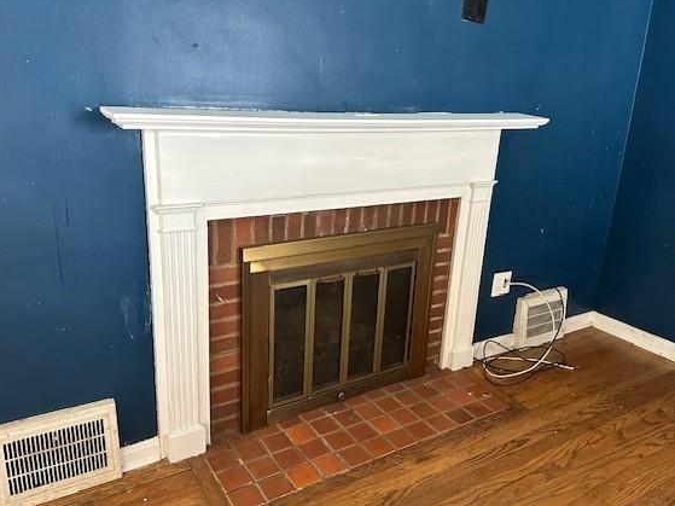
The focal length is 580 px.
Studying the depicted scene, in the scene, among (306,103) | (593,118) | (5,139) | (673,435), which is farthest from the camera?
(593,118)

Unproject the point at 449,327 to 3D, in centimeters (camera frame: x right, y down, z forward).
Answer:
(50, 33, 257)

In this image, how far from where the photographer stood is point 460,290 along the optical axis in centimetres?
251

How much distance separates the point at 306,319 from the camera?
2.16 metres

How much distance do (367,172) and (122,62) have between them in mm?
874

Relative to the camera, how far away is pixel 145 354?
187 centimetres

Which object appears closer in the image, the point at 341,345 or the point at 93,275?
the point at 93,275

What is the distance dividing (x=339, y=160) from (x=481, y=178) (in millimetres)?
701

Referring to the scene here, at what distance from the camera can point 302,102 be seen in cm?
187

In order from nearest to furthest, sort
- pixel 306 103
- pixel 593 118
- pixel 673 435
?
pixel 306 103
pixel 673 435
pixel 593 118

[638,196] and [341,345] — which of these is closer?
[341,345]

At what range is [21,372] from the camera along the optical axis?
1.68 m

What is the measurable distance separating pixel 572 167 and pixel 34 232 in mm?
2271

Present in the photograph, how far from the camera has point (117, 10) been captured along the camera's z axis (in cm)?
152

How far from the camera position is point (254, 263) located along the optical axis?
77.3 inches

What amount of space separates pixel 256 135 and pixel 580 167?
171cm

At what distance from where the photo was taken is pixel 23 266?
1.59 m

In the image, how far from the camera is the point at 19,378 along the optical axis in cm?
168

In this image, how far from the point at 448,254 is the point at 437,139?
1.78ft

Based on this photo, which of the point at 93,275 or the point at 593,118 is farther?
the point at 593,118

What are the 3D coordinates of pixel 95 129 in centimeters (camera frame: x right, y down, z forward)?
(-66, -34, 158)

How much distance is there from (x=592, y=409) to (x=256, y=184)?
1.68m

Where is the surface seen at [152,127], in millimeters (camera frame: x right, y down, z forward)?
(-490, -333, 1532)
